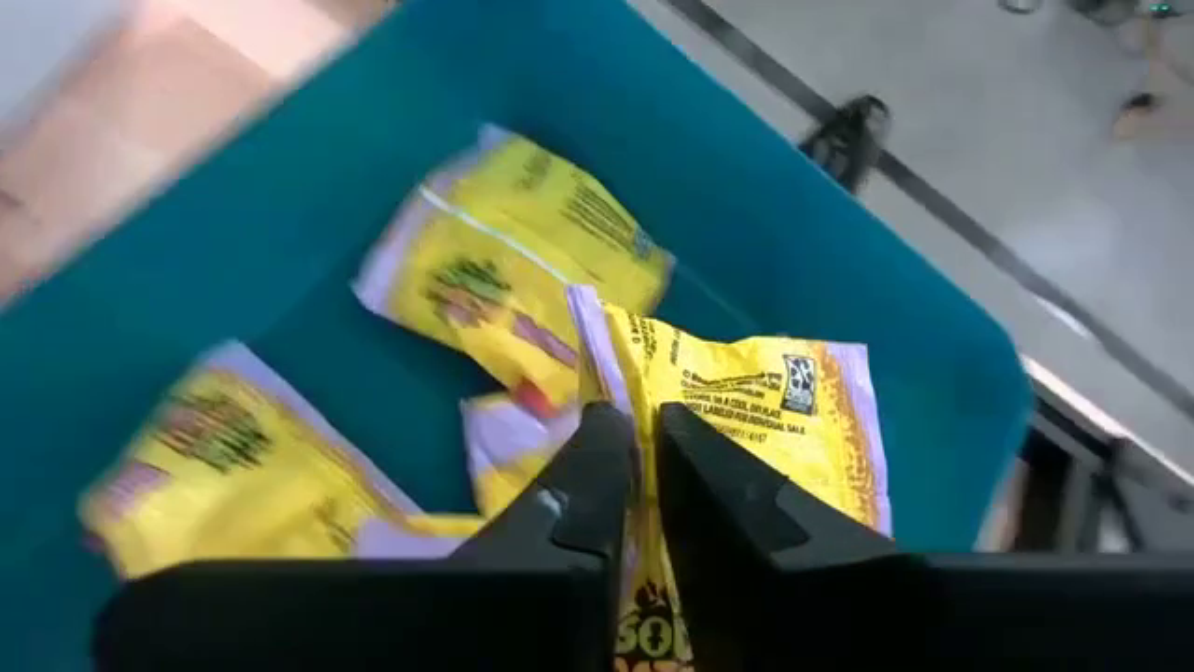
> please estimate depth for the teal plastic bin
14.9 centimeters
